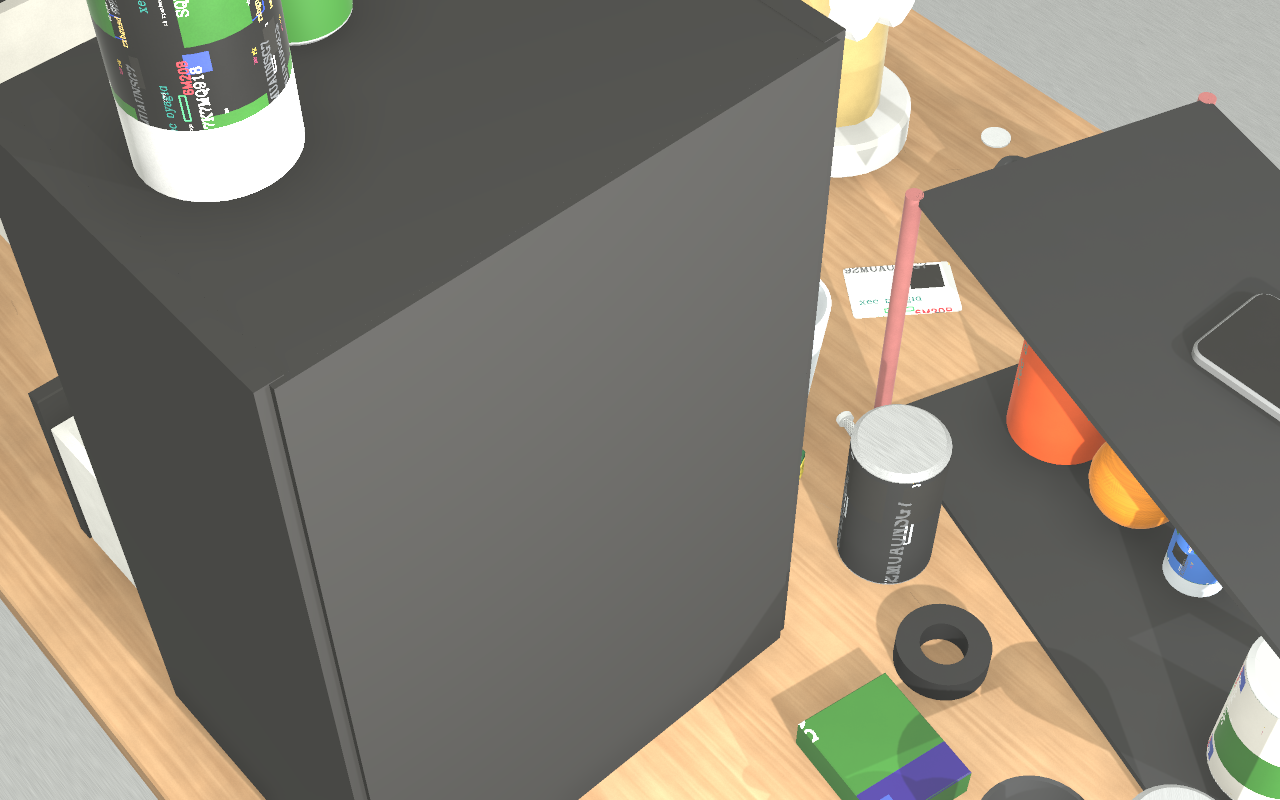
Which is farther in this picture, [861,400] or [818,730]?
[861,400]

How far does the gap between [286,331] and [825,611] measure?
60.8 cm

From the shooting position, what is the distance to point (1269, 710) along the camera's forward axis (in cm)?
107.9

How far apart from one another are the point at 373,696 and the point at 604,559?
0.506ft

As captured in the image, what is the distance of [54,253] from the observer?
84.1 cm

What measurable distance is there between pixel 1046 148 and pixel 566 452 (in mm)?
795

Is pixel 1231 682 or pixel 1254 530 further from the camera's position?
pixel 1231 682

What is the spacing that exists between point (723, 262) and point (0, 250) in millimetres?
806

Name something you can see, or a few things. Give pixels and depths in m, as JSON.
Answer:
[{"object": "box", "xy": [881, 748], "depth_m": 1.161}, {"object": "coin", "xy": [995, 137], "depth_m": 1.567}]

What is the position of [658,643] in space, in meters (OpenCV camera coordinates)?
(0.011, 0.147, 1.112)

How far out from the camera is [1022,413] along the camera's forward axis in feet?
4.311

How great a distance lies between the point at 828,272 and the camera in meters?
1.467

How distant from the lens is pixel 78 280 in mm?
834

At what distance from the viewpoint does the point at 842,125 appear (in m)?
1.526

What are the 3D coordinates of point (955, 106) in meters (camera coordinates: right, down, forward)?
(0.273, -0.254, 1.596)

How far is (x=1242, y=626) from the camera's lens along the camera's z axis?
4.078 ft

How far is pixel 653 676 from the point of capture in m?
1.135

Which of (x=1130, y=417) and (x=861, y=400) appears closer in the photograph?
(x=1130, y=417)
